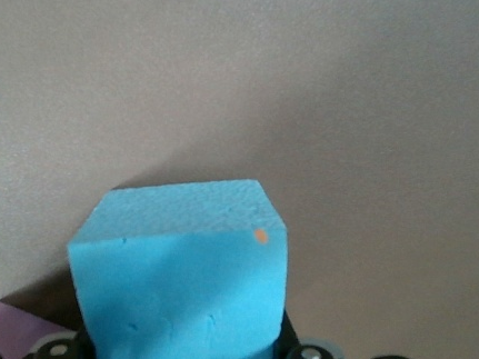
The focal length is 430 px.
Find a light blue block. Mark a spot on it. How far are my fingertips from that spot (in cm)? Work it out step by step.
Where the fingertips would meet: pixel (191, 327), depth: about 16.4 cm
Light blue block: pixel (179, 265), depth: about 11.7 cm
Ahead = object depth - fingertip depth = 11.7 - 16.4 = -4.7 cm
Right of the fingertips: about 0.0 cm
Down from the fingertips: about -3.5 cm
Straight-line distance = sqrt(ahead^2 + right^2 + down^2) = sqrt((-4.7)^2 + 0.0^2 + (-3.5)^2) = 5.9 cm
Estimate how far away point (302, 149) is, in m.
0.174
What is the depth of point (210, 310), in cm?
12.0
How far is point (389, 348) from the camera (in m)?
0.195
